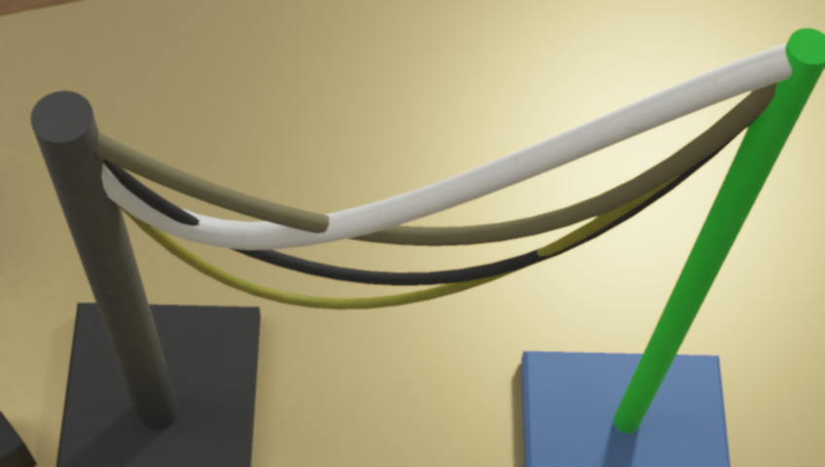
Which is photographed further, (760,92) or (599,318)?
(599,318)

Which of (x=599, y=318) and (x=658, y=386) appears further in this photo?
(x=599, y=318)

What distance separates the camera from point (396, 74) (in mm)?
817

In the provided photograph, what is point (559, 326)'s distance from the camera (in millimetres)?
746

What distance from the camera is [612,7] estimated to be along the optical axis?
846 millimetres

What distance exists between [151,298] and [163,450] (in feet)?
0.300

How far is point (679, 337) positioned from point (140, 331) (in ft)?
0.746

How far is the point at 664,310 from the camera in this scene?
1.943ft

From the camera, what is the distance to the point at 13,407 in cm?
71.3

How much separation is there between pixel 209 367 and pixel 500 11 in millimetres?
283

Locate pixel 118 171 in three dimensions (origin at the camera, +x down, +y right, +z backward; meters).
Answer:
(-0.021, -0.102, -0.493)

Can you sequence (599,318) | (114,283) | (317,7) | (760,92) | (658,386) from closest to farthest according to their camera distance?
(760,92) → (114,283) → (658,386) → (599,318) → (317,7)

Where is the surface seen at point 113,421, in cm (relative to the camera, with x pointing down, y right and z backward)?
(9.2, -14.7, -69.6)

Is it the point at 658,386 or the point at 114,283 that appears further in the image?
the point at 658,386

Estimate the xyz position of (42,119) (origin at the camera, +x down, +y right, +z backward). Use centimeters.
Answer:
(-3.7, -12.1, -46.4)

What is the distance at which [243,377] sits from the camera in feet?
2.328

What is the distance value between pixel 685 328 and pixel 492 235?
112 mm

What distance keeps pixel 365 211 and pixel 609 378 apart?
0.799 ft

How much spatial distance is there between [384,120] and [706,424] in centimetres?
24.6

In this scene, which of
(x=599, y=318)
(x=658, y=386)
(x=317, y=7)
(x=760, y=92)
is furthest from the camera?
(x=317, y=7)

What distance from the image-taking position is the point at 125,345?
1.983ft

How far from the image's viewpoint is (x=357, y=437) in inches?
28.07

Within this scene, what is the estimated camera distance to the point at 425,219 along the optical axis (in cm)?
77.3
